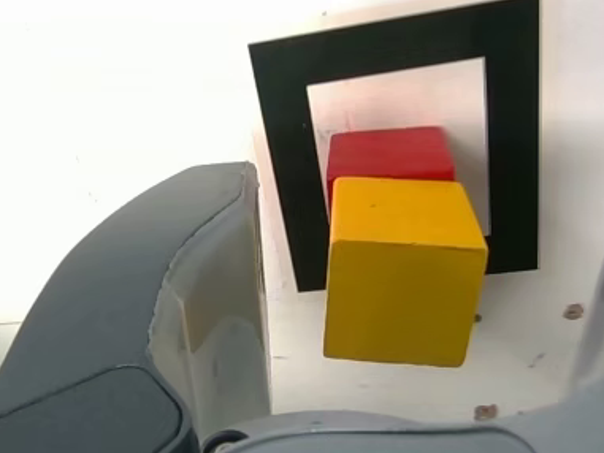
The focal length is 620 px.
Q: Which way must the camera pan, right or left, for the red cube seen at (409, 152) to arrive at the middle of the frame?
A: right
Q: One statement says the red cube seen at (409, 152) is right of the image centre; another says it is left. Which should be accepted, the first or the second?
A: the first
